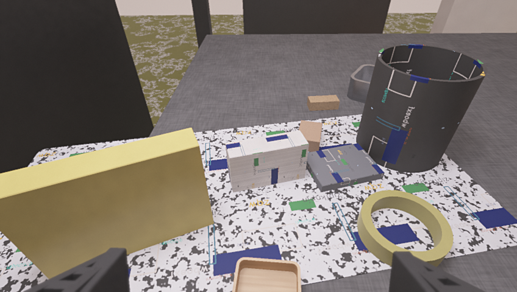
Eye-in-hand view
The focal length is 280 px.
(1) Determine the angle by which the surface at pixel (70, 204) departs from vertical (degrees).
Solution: 0°.
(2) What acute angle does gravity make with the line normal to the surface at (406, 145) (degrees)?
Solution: 90°.
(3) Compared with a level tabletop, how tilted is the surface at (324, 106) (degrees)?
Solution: 90°.
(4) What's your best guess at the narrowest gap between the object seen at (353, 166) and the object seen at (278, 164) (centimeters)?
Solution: 1.1 centimetres.
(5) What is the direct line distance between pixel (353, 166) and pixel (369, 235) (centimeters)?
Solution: 12.2 centimetres.
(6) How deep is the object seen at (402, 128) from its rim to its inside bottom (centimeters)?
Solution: 14.0 centimetres.
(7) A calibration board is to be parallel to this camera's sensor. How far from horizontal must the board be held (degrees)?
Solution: 51°.
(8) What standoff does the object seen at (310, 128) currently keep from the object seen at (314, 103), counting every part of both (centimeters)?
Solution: 7.6 centimetres.
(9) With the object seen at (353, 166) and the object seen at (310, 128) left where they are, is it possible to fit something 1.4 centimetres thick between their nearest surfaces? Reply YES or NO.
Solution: NO.
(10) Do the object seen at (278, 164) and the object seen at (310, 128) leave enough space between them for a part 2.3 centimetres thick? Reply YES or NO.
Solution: YES.
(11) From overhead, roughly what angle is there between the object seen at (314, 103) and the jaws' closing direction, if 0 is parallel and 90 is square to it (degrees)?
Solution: 5°.
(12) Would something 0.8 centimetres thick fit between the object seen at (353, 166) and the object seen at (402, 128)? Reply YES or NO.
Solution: NO.
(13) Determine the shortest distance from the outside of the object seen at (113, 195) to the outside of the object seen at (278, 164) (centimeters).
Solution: 4.0 centimetres.
